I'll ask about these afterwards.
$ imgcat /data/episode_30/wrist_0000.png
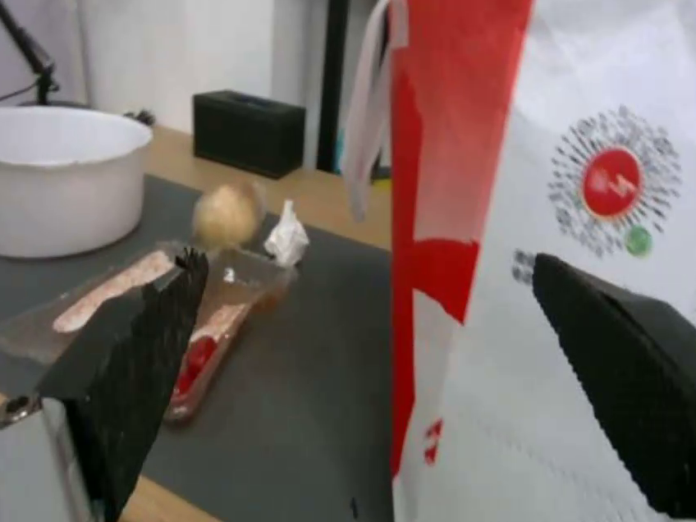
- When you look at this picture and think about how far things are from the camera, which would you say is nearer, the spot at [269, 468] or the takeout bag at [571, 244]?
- Closer: the takeout bag at [571, 244]
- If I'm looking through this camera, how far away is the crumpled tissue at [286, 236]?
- Close to 20.0 inches.
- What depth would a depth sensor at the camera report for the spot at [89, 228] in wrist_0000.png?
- Somewhere near 18.0 inches.
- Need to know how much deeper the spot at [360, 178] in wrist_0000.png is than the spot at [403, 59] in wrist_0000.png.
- Close to 2.4 inches.
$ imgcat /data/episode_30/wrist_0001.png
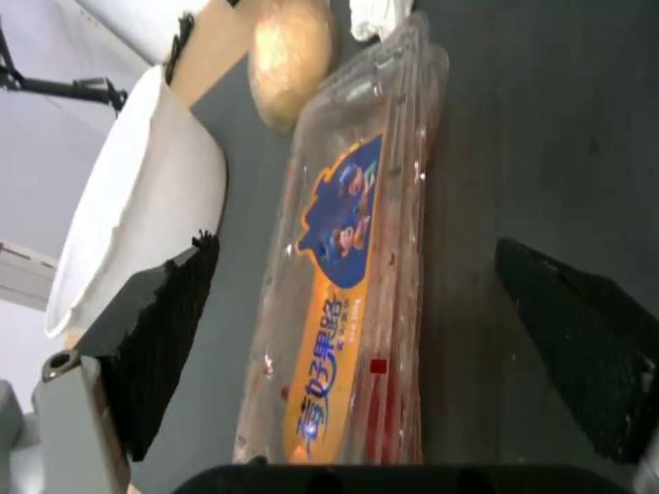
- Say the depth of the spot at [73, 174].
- About 39.9 inches.
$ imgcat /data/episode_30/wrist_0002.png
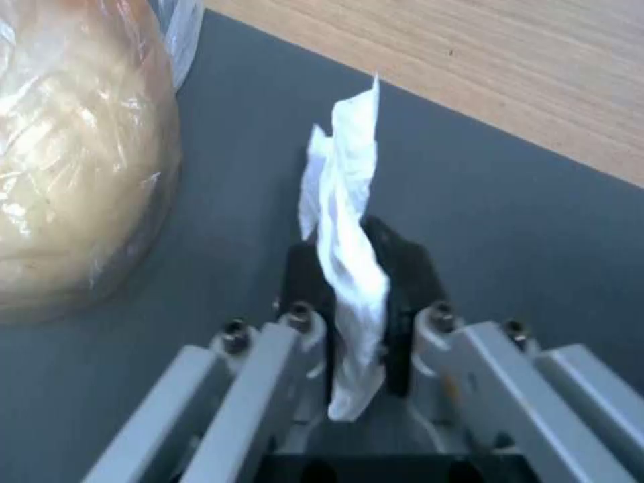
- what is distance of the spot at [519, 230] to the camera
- The camera is 5.8 inches from the spot at [519, 230].
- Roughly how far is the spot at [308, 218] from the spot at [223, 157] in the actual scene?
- It's about 1.7 inches.
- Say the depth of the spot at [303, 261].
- Maybe 3.9 inches.
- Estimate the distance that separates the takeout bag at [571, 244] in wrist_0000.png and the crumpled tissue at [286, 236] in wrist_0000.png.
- That's roughly 14.8 inches.
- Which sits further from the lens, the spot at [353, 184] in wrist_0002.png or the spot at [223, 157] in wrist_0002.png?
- The spot at [223, 157] in wrist_0002.png.
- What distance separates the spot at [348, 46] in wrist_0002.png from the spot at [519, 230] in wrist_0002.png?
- About 4.6 inches.
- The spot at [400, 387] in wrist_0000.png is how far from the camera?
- 10.2 inches from the camera.
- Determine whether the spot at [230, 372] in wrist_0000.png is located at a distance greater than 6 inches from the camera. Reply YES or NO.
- YES
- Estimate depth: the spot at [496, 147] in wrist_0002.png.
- Approximately 6.6 inches.
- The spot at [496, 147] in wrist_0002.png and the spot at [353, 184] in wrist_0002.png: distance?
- That's roughly 3.9 inches.
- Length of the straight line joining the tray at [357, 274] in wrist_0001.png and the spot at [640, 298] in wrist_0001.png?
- About 4.2 inches apart.
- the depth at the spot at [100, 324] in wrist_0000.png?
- About 3.4 inches.
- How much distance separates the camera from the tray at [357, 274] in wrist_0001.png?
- 6.1 inches.
